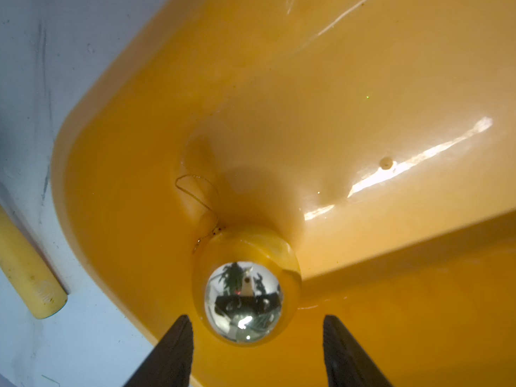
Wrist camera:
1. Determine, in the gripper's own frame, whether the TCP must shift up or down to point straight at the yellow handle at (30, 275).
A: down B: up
A
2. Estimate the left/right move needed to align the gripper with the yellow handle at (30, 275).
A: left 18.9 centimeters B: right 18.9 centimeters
A
